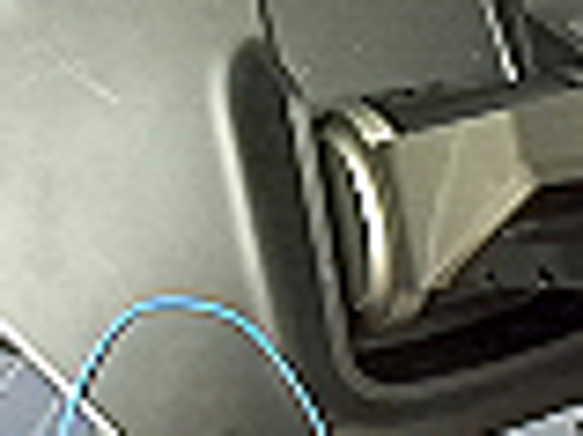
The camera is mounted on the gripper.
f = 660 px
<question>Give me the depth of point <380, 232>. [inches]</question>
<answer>12.6 inches</answer>
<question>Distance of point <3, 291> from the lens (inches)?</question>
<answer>14.0 inches</answer>
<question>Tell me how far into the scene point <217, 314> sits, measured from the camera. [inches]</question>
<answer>15.1 inches</answer>
